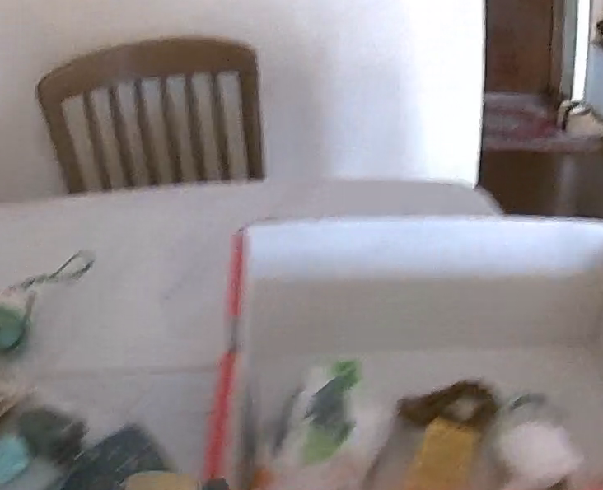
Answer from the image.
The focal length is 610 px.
**Question:** Compared with the surface at x=25, y=2, is the dark pouch located at x=48, y=429 closer to the camera? (yes/no)
**Answer:** yes

**Question:** What's the distance from my viewpoint to the surface at x=504, y=10? Reply in plain English.
**Answer:** Looks like 2.86 m.

**Question:** Along the viewing direction, how far away is the surface at x=485, y=168? Reply in plain English.
**Answer:** Estimated at 2.48 m.

**Question:** Can you tell if the surface at x=387, y=286 is more than 0.3 m away from the camera? (yes/no)
**Answer:** yes

